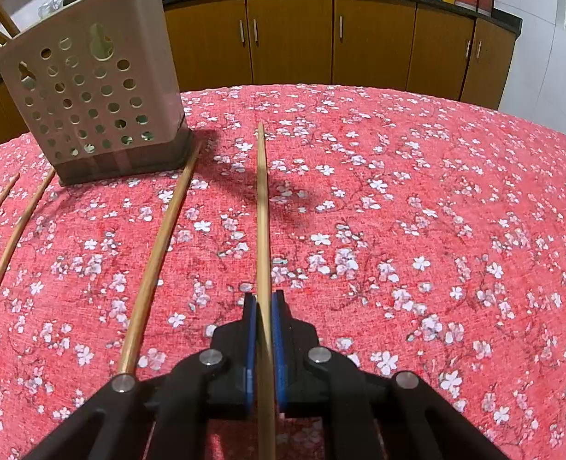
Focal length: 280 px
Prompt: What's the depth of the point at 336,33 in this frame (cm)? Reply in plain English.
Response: Around 103.3 centimeters.

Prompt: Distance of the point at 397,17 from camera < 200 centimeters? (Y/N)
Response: Y

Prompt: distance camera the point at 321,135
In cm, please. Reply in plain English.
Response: Its depth is about 22.5 centimeters.

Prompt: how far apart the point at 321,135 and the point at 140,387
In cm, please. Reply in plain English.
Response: 21.5 centimeters or so.

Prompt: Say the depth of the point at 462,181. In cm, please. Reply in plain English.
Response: The depth is 19.1 centimeters.

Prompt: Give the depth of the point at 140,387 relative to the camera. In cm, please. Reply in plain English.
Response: 6.1 centimeters.

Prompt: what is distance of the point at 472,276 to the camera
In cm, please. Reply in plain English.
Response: About 13.5 centimeters from the camera.

